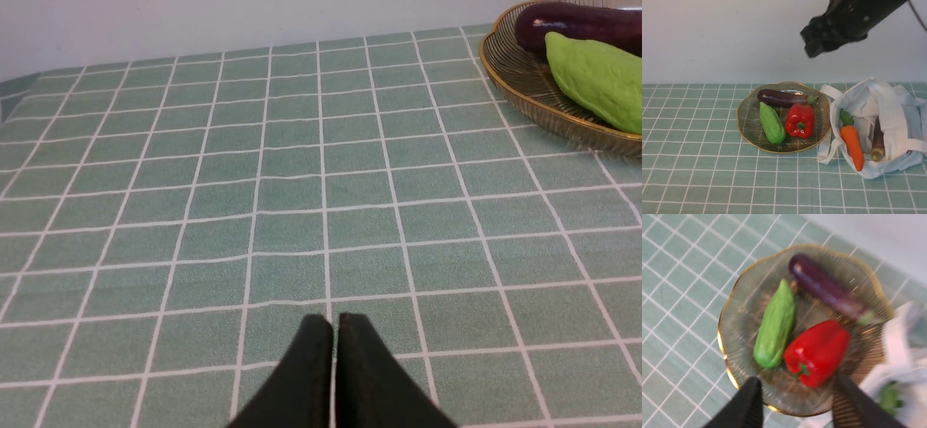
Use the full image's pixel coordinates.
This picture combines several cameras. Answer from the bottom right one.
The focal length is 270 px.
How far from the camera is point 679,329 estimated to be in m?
0.44

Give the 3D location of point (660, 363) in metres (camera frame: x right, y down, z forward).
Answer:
(-0.199, 0.069, 0.433)

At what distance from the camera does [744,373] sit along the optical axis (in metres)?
0.40

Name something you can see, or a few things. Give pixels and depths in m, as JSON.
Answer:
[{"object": "plate", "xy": [731, 312], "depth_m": 0.431}]

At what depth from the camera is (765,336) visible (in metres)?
0.39

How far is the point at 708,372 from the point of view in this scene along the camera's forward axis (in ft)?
1.39

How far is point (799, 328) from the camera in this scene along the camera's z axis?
421mm

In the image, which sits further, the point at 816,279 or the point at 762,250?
the point at 762,250

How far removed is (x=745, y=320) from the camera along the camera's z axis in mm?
427

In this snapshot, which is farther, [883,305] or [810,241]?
[810,241]

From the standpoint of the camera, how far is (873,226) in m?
0.41

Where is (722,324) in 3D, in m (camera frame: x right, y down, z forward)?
(-0.099, 0.005, 0.427)

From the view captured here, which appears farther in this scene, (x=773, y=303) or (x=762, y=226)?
(x=762, y=226)

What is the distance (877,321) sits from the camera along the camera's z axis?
397 millimetres

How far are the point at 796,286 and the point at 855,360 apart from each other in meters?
0.15

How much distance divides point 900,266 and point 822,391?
0.785 feet

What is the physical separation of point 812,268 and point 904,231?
137 millimetres

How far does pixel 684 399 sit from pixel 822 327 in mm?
241
